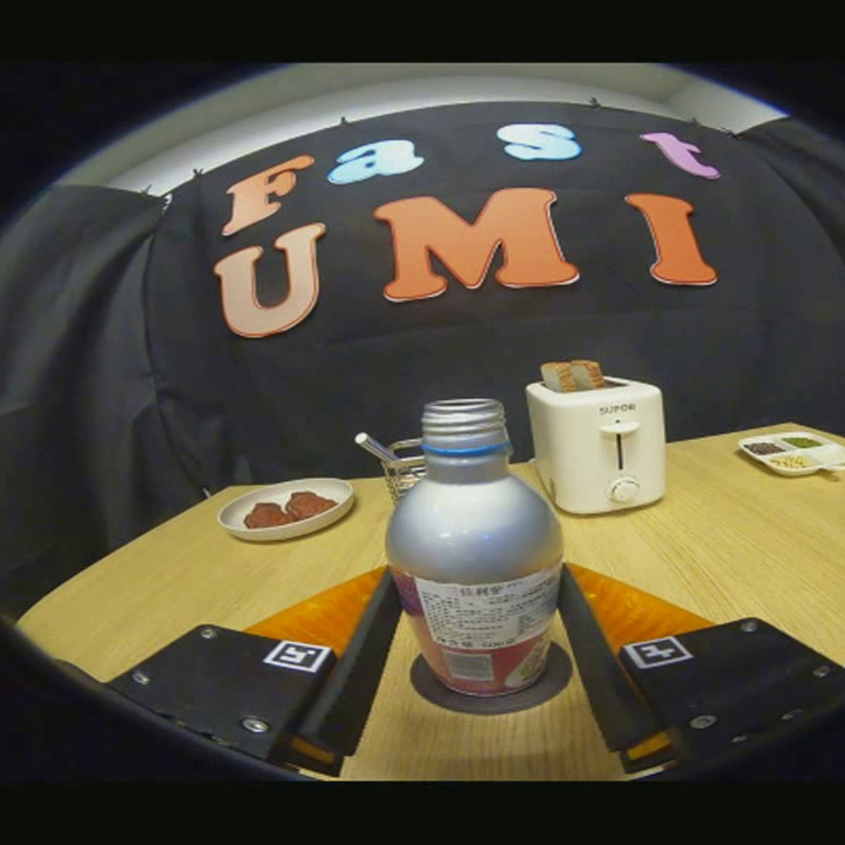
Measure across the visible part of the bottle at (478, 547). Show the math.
Real size ≈ 5.8 cm
Edges: (386, 547), (562, 547)
Apparent size = 562 − 386 = 176 px
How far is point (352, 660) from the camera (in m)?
0.08
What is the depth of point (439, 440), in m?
0.12
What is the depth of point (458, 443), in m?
0.11
